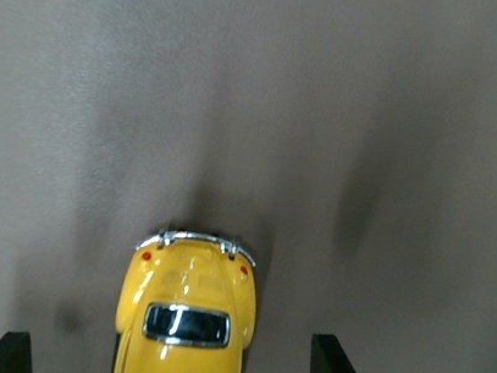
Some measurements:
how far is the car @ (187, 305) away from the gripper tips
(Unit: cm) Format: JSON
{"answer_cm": 3.1}
